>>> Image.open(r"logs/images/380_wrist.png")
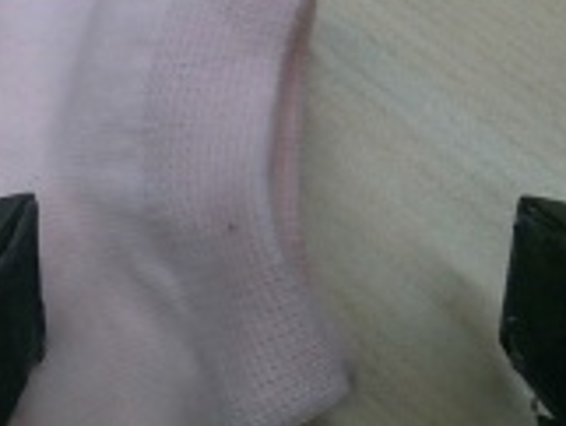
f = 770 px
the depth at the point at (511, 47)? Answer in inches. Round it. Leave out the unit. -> 5
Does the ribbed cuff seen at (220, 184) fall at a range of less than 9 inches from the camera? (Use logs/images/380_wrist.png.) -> Yep
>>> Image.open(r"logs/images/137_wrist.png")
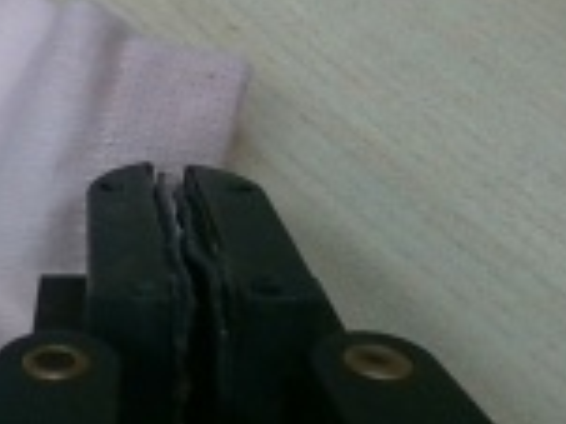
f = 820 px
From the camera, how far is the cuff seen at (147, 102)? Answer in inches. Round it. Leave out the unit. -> 4
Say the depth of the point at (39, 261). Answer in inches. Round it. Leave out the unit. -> 4
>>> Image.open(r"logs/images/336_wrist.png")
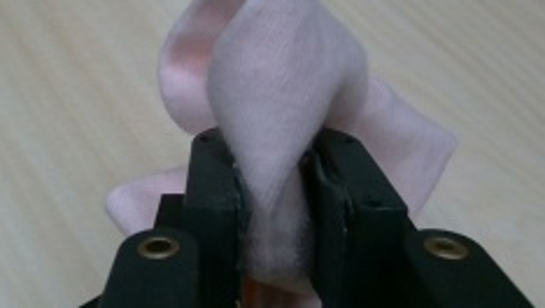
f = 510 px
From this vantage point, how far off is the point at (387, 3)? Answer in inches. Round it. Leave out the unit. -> 10
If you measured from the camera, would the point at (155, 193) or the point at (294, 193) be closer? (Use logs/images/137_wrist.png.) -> point at (155, 193)
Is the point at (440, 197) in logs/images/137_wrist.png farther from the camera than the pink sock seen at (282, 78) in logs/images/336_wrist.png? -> Yep
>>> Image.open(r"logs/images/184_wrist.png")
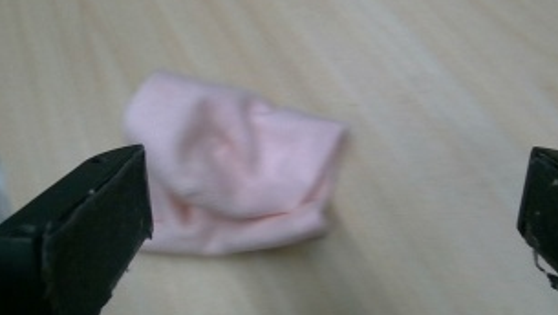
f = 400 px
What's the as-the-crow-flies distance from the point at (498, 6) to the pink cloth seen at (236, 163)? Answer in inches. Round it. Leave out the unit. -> 6
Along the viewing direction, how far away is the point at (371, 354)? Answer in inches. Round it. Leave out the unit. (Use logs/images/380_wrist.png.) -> 4
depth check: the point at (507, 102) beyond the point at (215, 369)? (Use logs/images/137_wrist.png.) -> Yep
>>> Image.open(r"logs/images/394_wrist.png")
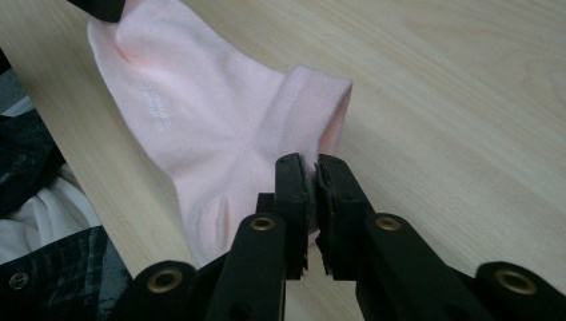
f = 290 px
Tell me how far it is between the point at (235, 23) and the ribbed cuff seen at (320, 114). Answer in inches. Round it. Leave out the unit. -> 6
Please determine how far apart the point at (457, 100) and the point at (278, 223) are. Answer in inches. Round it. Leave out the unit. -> 6
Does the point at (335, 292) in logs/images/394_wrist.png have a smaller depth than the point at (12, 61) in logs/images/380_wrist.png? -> Nope
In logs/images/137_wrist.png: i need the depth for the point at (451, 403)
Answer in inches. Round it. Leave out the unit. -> 3
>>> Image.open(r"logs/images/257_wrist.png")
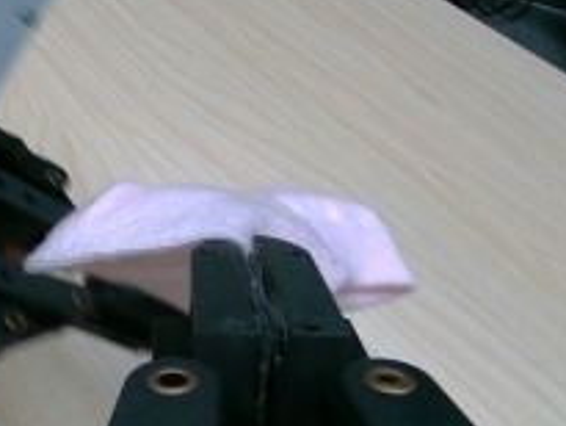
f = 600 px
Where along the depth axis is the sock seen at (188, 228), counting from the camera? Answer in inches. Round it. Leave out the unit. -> 6
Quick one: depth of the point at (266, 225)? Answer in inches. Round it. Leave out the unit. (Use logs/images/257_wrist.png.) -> 6
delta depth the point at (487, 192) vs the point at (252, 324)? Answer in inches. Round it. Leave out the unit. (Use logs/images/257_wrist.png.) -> 12
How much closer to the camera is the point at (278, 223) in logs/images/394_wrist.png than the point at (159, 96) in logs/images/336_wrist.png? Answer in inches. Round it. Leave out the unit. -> 6
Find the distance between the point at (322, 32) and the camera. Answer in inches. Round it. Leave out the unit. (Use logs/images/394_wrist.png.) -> 8
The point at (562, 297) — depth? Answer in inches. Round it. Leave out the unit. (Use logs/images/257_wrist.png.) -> 14
